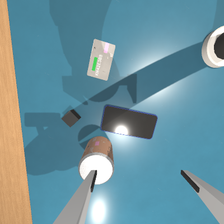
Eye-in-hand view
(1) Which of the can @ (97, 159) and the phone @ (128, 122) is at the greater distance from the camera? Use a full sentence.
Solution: For the can @ (97, 159) versus the phone @ (128, 122), the deeper object is the phone.
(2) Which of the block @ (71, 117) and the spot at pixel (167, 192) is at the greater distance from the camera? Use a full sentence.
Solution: For the block @ (71, 117) versus the spot at pixel (167, 192), the deeper object is the spot at pixel (167, 192).
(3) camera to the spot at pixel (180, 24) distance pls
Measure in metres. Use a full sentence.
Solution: The range from the camera to the spot at pixel (180, 24) is 0.315 m.
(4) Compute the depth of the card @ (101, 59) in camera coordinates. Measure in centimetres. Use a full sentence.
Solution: The estimated depth of the card @ (101, 59) from the camera is 31.6 cm.
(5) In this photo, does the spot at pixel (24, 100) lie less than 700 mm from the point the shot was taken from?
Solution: Yes.
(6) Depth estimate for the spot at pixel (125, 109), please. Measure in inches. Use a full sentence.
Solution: The distance from the camera to the spot at pixel (125, 109) is 12.8 in.
